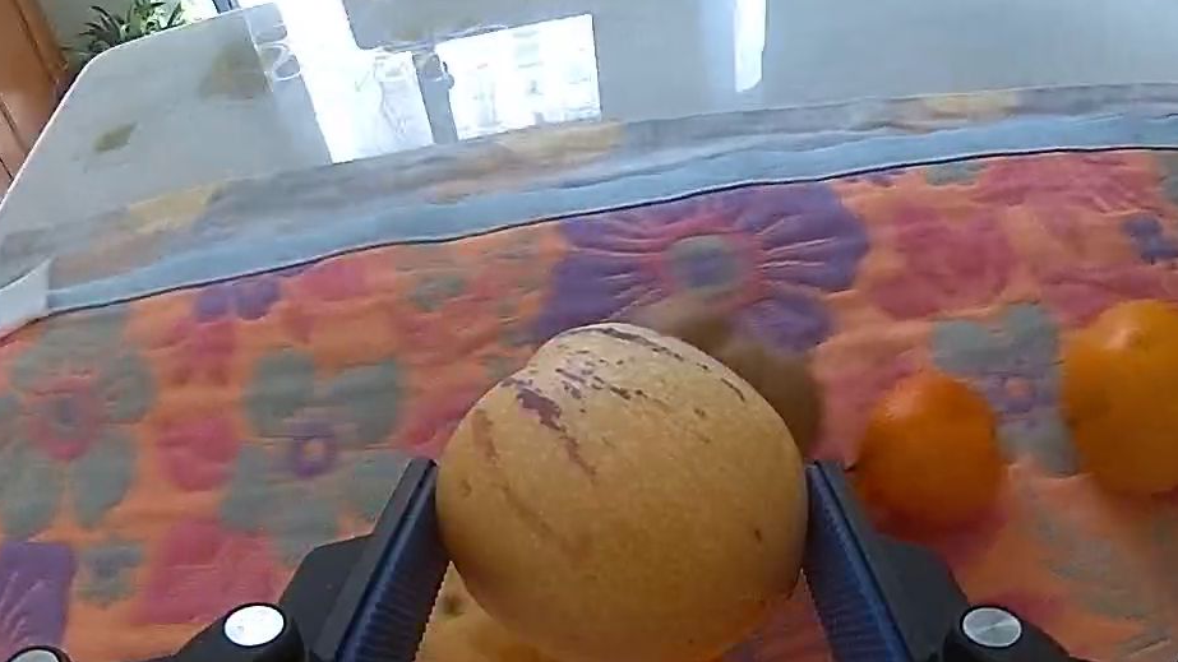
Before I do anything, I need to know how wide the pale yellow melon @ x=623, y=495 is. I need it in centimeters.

Probably around 4.7 cm.

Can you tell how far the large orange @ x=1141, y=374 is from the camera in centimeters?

It's 17.7 cm away.

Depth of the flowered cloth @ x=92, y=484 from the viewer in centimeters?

Maybe 22.3 cm.

